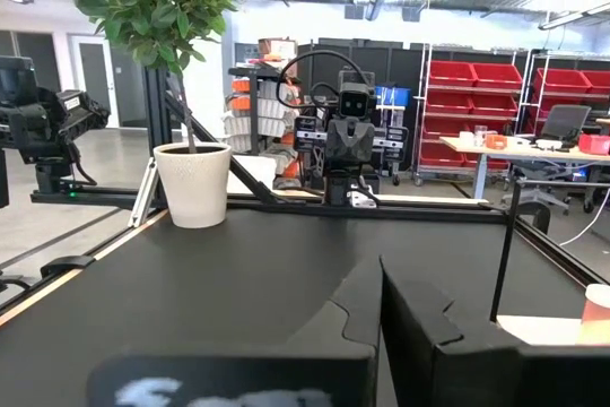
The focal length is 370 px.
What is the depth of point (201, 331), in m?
0.385
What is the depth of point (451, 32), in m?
4.781
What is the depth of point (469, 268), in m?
0.556
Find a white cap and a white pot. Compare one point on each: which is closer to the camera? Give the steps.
White cap: at (604, 295), depth ~ 28.1 cm
White pot: at (193, 173), depth ~ 61.2 cm
Comparison: 28.1 < 61.2
Closer: white cap
